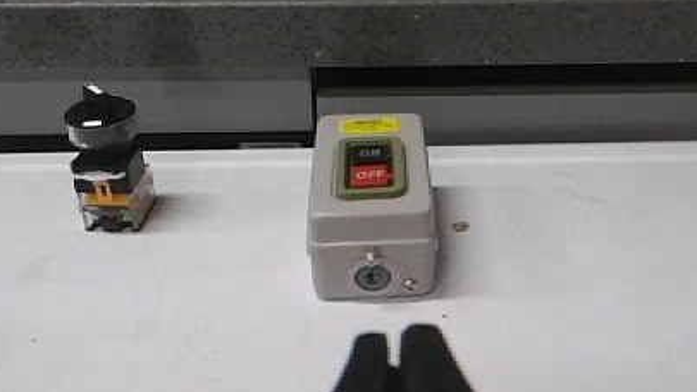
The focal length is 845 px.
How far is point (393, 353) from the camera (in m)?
0.287
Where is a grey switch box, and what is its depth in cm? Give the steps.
Pixel: (374, 207)
Edges: (309, 207), (434, 207)
Span in the image = 434 − 309 = 125 px
Physical span ≈ 5.6 cm
Depth = focal length × physical span / span in the image = 845 × 5.6 / 125 = 37.9 cm
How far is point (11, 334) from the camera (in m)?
0.379
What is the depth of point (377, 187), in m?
0.382
